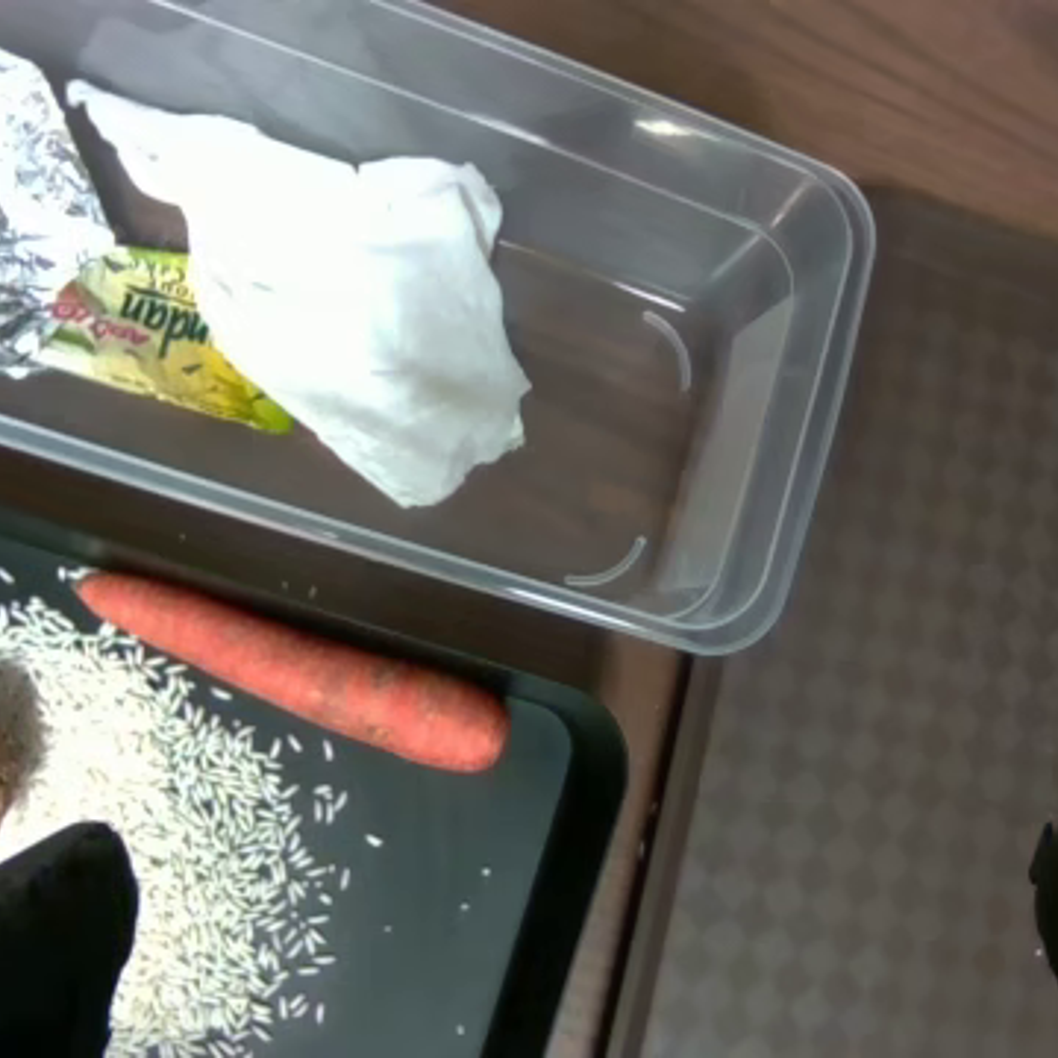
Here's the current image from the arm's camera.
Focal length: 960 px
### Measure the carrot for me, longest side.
5.2 in or so.

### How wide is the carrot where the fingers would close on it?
0.9 in, roughly.

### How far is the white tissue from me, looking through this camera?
I'd say 11.4 in.

